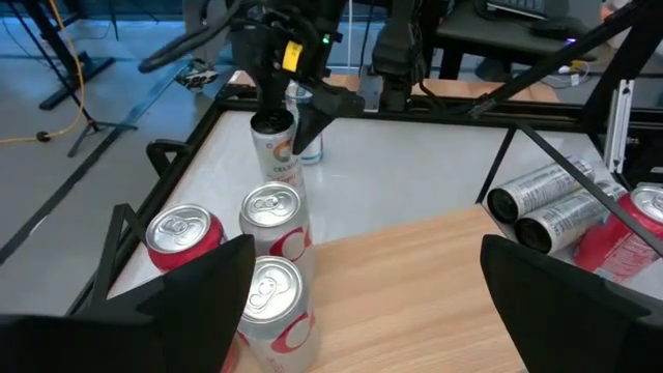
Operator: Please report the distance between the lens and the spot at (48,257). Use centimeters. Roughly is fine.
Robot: Roughly 146 centimeters from the viewpoint.
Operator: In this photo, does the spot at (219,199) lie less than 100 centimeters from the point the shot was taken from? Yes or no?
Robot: yes
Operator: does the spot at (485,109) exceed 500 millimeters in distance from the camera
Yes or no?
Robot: yes
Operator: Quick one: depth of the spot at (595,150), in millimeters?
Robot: 590 millimeters.
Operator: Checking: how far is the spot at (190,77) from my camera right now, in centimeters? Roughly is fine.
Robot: The spot at (190,77) sits about 243 centimeters away.
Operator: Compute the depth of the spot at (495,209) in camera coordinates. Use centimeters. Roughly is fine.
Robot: Close to 49 centimeters.
